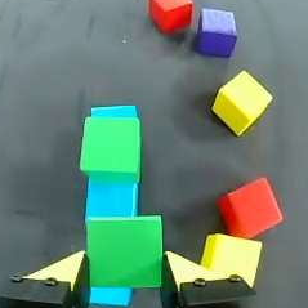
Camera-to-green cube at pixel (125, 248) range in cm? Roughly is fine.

11

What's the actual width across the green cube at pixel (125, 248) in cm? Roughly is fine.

3

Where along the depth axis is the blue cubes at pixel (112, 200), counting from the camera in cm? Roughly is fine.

16

